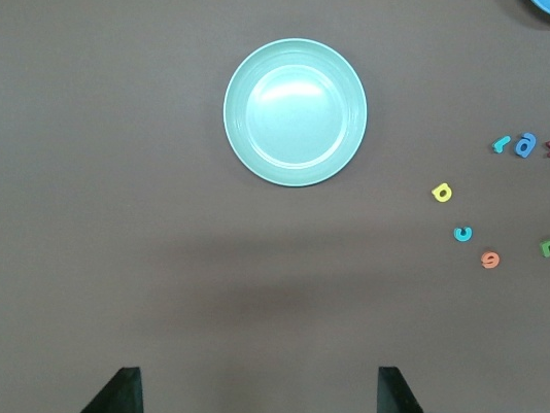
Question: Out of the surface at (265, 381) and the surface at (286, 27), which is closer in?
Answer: surface at (286, 27)

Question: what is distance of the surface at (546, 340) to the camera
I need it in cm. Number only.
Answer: 63.3

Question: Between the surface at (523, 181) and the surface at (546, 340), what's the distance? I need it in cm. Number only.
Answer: 27.2

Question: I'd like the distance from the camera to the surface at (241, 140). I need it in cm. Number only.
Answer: 56.8

